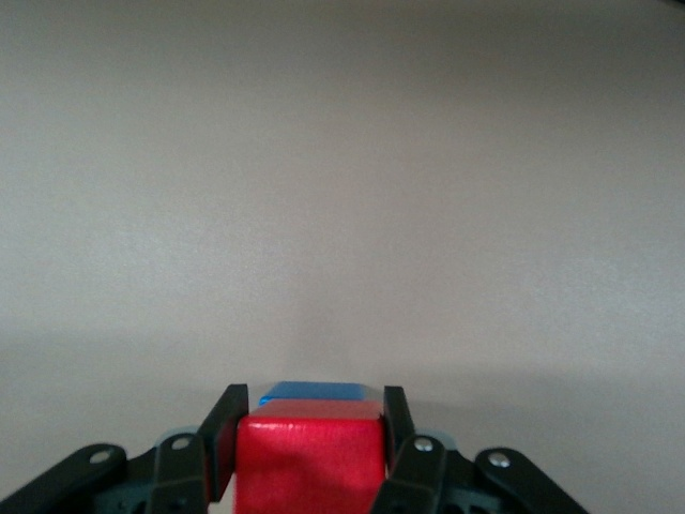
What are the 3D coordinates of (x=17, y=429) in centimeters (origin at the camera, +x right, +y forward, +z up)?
(-19.0, 23.8, -9.9)

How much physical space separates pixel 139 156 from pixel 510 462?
259 mm

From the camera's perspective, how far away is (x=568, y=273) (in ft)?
0.795

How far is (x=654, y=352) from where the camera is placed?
0.234 m

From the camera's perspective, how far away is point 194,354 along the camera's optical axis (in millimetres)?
241

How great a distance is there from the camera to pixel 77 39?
27.3cm

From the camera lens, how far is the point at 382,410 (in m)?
0.157

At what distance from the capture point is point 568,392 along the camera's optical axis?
0.233 meters

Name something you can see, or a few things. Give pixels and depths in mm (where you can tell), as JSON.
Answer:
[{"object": "blue cube", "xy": [316, 392]}, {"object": "red block", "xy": [309, 459], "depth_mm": 138}]

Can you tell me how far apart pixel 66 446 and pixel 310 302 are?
16.2 centimetres

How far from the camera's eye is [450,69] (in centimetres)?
26.2

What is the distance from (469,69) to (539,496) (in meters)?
0.245

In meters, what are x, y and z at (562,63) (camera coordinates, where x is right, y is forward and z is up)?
(0.138, 0.261, 0.124)

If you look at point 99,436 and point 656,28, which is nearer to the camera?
point 99,436

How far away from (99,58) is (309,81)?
0.141m

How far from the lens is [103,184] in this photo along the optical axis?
0.258 m

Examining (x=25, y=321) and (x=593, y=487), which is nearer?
(x=593, y=487)
